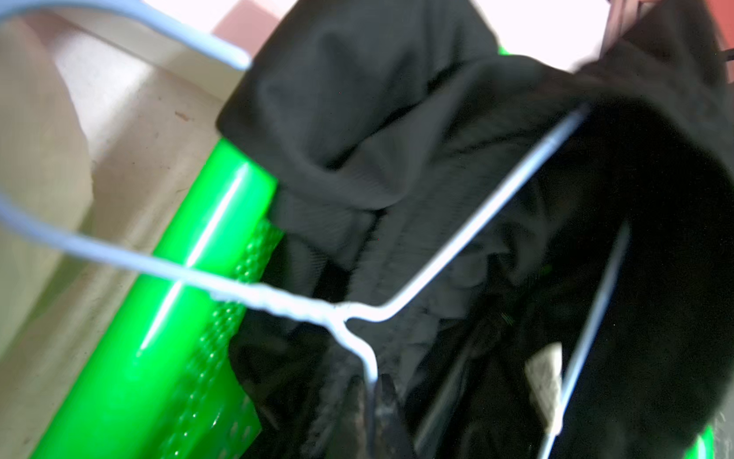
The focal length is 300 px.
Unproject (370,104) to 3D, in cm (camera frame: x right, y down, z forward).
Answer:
(0.1, -3.7, 9.3)

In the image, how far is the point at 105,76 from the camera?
151 mm

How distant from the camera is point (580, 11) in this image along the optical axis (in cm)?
34.9

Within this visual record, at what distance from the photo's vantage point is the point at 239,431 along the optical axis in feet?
0.485

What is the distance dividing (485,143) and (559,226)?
0.062 metres

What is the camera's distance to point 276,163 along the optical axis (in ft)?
0.256

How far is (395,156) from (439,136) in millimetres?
19

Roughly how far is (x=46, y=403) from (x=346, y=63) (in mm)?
182

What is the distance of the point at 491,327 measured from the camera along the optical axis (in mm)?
162

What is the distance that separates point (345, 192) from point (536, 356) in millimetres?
126

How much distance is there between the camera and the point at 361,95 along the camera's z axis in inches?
3.51

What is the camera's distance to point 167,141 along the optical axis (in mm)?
158

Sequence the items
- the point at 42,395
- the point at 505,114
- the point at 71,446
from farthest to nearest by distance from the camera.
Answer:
1. the point at 42,395
2. the point at 505,114
3. the point at 71,446

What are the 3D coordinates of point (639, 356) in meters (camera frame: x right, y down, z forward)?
(0.107, 0.047, 0.116)

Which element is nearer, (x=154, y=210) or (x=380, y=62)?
(x=380, y=62)

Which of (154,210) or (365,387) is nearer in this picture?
(365,387)

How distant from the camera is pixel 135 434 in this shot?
0.235 ft

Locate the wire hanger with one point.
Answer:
(340,314)
